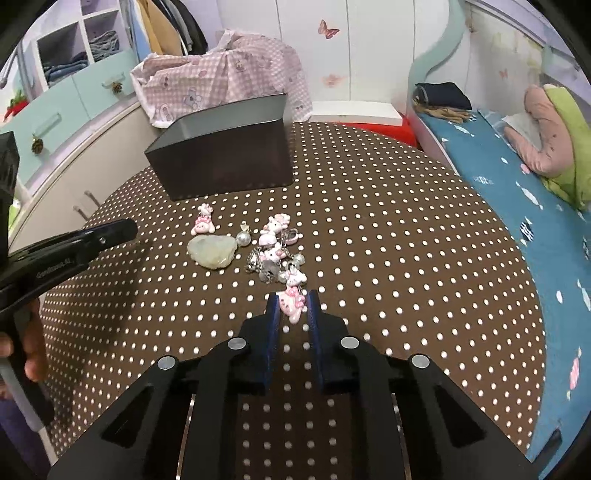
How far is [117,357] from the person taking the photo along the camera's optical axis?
126 mm

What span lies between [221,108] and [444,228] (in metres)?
0.27

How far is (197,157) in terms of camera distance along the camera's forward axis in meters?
0.19

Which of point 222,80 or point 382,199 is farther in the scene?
point 222,80

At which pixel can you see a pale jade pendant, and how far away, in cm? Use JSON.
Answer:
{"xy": [212, 251], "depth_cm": 16.7}

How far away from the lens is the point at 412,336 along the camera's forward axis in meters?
0.12

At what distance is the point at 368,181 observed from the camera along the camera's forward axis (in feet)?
0.68

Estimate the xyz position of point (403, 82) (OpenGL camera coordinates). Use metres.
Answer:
(0.709, 1.032, -1.036)

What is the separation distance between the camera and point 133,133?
2.243ft

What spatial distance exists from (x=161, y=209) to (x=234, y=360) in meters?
0.22

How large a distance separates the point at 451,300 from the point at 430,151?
1.10 m

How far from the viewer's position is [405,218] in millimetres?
172

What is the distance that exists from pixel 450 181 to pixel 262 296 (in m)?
0.22

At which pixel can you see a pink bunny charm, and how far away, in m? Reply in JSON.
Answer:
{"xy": [292, 303], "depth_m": 0.138}

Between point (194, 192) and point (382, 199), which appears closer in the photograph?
point (382, 199)

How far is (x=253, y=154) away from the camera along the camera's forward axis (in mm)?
188

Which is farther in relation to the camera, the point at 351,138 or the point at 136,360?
the point at 351,138

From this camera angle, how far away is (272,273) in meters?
0.15

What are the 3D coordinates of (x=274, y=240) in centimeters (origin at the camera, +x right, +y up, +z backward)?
(-1.2, 0.4, -16.2)
